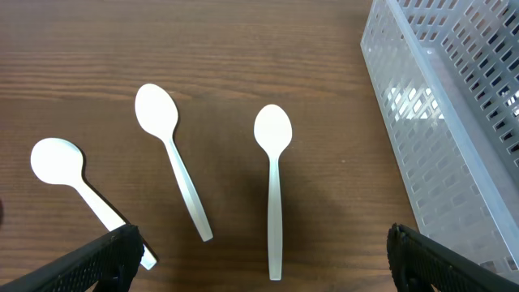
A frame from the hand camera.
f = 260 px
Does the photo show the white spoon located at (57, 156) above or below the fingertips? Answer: The white spoon located at (57, 156) appears above the fingertips in the photo.
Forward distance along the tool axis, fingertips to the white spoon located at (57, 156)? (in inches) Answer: Still 5.3 in.
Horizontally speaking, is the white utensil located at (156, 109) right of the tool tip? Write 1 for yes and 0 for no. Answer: 0
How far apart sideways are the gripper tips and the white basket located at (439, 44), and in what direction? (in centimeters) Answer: Roughly 23.1 cm to the right.
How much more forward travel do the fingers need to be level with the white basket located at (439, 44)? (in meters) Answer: Approximately 0.294 m.
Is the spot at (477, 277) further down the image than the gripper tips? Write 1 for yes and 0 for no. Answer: 1.
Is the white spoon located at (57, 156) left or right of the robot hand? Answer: Left.
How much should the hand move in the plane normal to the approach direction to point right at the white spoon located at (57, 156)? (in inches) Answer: It's 7.2 in to the left and 1.5 in down.
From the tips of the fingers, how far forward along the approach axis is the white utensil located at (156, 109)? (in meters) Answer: Roughly 0.182 m ahead of the tips.
